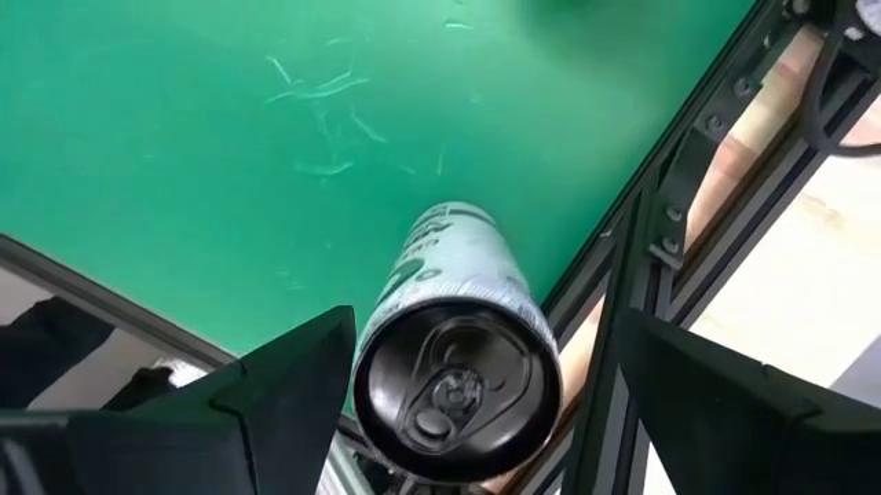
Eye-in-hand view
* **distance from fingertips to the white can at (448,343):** 1.4 centimeters
